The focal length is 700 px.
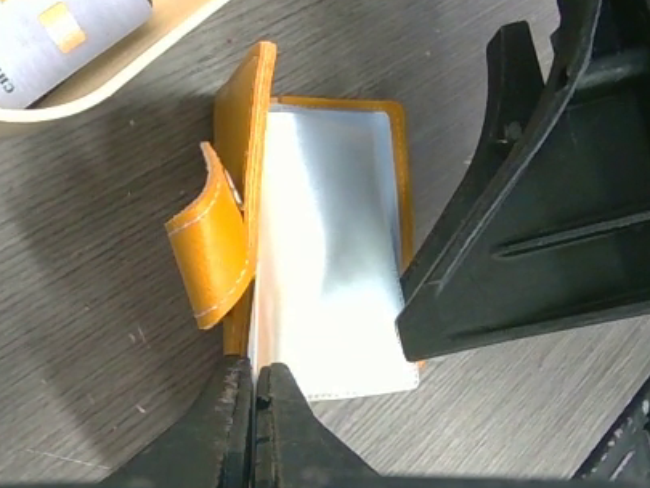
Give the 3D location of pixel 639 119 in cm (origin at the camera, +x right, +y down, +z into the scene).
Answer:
(7.9, -3.1, 18.6)

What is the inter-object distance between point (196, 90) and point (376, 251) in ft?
0.260

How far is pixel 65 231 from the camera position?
0.616ft

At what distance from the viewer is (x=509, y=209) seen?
188mm

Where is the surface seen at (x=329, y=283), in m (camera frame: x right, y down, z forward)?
(0.001, 0.013, 0.225)

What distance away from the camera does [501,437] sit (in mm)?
321

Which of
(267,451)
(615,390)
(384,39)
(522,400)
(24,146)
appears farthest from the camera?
(615,390)

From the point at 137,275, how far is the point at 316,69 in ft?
0.327

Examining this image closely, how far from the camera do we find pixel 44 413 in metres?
0.182

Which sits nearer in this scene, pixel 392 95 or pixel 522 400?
pixel 392 95

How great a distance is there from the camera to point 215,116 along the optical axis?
21.8cm

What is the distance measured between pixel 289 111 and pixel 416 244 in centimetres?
8.6

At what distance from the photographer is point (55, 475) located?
0.604 feet

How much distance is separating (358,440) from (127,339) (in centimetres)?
10.5

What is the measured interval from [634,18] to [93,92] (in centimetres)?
13.2

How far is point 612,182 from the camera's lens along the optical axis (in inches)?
7.37

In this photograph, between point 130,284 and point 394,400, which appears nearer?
point 130,284

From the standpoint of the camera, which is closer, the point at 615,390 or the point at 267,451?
the point at 267,451

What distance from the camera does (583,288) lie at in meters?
0.189

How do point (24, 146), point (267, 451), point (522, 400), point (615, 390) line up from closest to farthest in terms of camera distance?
1. point (267, 451)
2. point (24, 146)
3. point (522, 400)
4. point (615, 390)

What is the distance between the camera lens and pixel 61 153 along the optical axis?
0.187 m

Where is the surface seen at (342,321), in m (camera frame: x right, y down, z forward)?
(0.005, 0.025, 0.224)
